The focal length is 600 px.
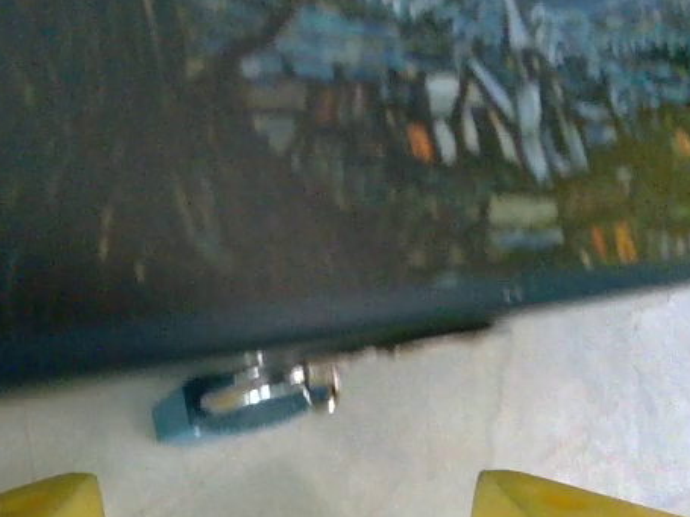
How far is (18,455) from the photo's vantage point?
3.61 inches

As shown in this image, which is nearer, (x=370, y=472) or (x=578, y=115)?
(x=578, y=115)

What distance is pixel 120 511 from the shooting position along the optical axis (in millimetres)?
97

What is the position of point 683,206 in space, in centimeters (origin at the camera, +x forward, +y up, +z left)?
(6.5, 0.5, -3.5)

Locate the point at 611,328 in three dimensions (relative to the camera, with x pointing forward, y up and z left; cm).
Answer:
(16.7, -1.9, -7.1)

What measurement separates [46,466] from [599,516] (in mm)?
83

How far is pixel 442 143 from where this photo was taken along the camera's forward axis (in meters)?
0.051

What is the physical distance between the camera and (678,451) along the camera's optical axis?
167mm

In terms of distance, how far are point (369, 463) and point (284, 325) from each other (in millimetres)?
91

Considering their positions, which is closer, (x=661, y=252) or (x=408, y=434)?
(x=661, y=252)

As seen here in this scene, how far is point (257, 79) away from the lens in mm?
43

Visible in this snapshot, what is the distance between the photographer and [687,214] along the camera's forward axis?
0.213 feet

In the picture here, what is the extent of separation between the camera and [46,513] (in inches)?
2.80

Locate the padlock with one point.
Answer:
(237, 401)

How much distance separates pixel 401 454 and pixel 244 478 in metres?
0.035

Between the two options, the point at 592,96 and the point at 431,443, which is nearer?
the point at 592,96

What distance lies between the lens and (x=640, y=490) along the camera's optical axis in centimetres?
15.7

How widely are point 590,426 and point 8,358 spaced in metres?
0.151
